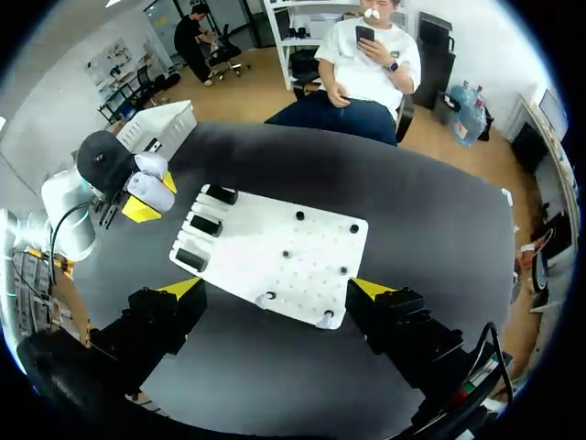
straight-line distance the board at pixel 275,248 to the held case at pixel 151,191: 184 mm
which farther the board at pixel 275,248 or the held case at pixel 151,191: the board
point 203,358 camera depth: 221 mm
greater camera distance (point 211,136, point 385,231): point 211,136
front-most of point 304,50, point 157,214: point 157,214
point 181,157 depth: 424 mm
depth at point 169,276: 292 mm
